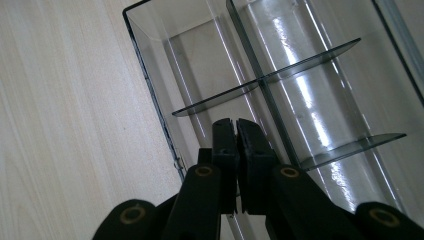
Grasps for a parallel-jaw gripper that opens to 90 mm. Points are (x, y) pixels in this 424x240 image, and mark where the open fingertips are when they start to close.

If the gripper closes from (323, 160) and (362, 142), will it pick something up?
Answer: No

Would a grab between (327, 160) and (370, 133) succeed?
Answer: No

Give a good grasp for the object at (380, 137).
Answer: [[334, 131], [351, 171]]

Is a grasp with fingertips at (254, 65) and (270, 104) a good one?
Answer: Yes

